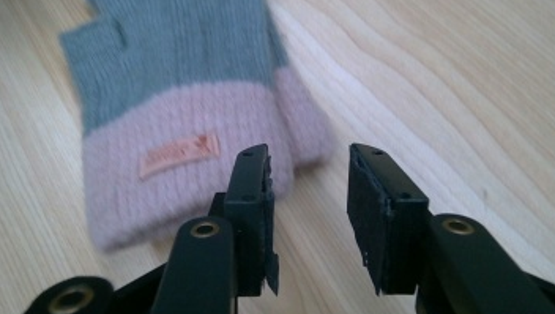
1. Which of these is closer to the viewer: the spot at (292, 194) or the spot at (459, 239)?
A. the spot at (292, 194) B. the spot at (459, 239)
B.
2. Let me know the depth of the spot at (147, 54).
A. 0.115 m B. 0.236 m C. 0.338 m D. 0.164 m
D.
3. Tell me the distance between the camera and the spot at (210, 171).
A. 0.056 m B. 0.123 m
B.
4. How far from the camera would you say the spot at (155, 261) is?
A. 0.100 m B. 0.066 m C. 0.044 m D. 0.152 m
D.
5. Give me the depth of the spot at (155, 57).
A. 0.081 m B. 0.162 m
B.
